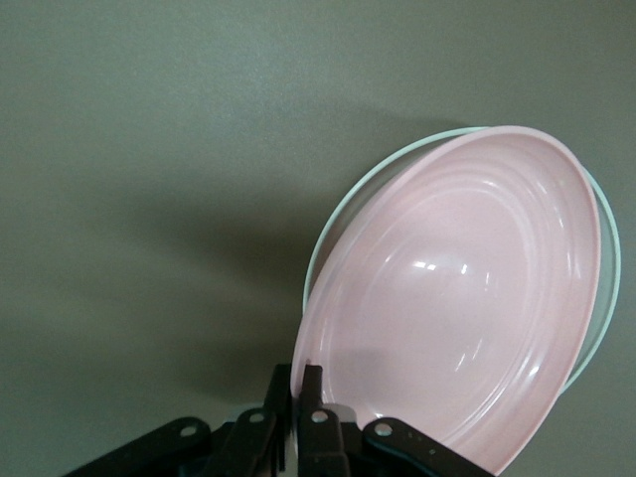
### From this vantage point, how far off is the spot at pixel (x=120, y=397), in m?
0.235 m

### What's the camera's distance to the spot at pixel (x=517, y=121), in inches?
9.1 in

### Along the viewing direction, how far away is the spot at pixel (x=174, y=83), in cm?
19.9 cm

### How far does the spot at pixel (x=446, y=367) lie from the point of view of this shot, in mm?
200 mm

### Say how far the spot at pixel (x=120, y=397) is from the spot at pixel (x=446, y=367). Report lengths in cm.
19.4 cm

